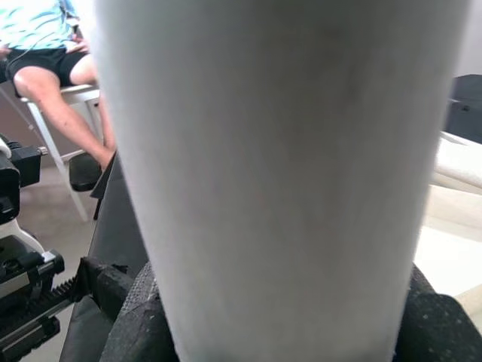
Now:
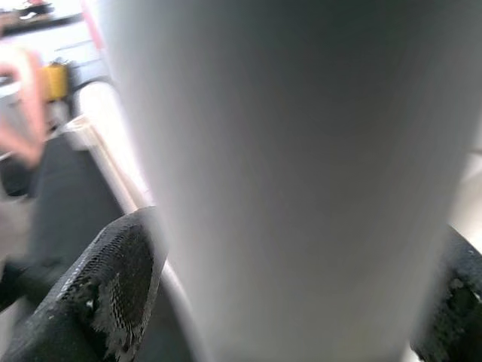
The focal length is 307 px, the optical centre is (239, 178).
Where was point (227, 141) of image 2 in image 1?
[361, 226]
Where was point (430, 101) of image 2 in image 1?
out of view
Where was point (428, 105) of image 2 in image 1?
out of view
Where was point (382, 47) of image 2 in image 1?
out of view
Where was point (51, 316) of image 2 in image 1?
on the gripper
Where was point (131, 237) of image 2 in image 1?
on the gripper
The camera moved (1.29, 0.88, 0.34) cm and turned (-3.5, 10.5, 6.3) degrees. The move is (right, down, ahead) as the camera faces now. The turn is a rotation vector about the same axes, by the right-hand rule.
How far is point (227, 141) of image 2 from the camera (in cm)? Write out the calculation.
Same point in image 1: (361, 226)
Lens distortion: small
Corrected for the turn = (361, 226) rotated by (3.5, -10.5, -6.3) degrees = (302, 195)
Parallax in x = 302 − 227 = 75 px
Pixels from centre = 302 − 239 = 63 px
Depth = (focal length × move right − pixels from centre × move ahead) ÷ parallax = (307 × 1.29 − 63 × 0.34) ÷ 75 = (396.03 − 21.42) ÷ 75 = 374.61 ÷ 75 = 5.0 cm
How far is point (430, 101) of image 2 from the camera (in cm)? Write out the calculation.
Same point in image 1: out of view, so can't triangulate
Depth by eye ≈ 4.6 cm
